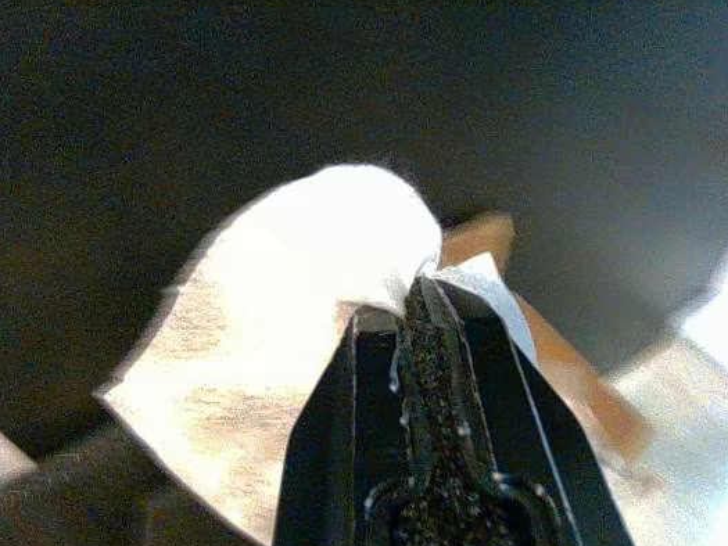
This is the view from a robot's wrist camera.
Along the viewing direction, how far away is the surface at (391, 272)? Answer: The surface at (391, 272) sits about 3.8 in away.
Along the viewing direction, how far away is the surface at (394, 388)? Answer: The surface at (394, 388) sits about 2.9 in away.
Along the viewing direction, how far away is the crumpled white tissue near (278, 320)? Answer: The crumpled white tissue near (278, 320) sits about 4.3 in away.
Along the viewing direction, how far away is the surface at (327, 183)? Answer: The surface at (327, 183) sits about 4.2 in away.
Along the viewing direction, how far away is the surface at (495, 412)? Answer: The surface at (495, 412) sits about 2.7 in away.
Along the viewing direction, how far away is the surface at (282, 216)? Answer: The surface at (282, 216) sits about 4.3 in away.
